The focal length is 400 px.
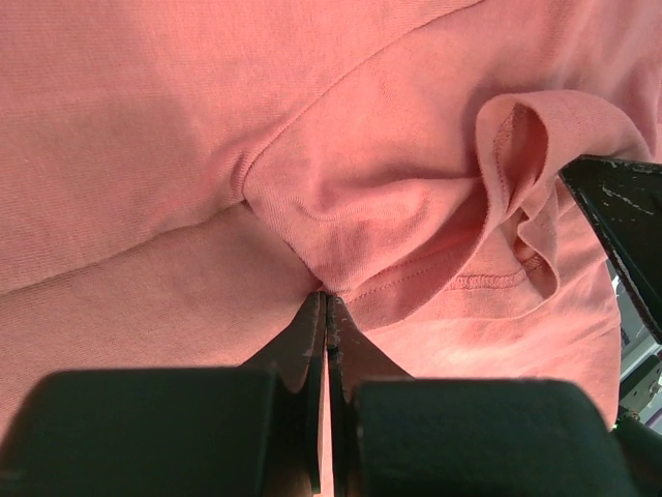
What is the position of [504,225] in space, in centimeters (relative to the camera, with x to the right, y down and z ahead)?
(7.6, -1.2, 17.7)

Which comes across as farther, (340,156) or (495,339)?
(495,339)

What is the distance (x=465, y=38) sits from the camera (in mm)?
135

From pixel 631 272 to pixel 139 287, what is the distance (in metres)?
0.176

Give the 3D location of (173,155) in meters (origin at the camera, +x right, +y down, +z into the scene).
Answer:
(-0.042, -0.026, 0.107)

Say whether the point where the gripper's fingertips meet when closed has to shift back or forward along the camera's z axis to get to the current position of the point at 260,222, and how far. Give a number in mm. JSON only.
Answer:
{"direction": "back", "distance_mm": 22}

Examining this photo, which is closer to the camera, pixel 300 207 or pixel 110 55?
pixel 110 55

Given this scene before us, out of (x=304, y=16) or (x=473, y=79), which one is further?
(x=473, y=79)

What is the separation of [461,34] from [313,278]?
97 mm

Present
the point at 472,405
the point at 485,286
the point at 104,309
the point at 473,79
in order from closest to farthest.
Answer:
1. the point at 472,405
2. the point at 104,309
3. the point at 473,79
4. the point at 485,286

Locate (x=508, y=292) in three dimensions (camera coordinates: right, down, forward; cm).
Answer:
(8.0, 1.8, 18.3)

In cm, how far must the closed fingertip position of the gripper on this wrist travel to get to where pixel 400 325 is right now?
4.7

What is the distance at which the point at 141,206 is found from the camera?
0.349 feet

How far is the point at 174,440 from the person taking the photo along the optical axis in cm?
3.1

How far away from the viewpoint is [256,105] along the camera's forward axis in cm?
11.1

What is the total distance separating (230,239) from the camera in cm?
12.5

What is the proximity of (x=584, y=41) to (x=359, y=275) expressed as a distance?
5.23 inches

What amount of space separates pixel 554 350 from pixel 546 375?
2.2 centimetres

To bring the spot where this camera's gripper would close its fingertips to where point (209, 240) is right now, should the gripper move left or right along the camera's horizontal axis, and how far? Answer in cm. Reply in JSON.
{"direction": "left", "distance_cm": 3.5}

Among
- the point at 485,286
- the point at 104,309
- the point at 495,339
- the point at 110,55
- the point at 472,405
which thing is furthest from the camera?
the point at 495,339

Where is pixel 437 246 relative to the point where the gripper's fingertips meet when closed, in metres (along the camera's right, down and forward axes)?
(0.043, -0.021, 0.011)

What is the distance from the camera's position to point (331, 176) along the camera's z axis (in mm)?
129

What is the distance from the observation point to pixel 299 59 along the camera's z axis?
111 mm

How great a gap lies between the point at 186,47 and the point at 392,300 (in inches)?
4.39

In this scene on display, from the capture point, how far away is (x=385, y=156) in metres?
0.138

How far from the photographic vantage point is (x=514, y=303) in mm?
186

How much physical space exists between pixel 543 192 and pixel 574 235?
0.063m
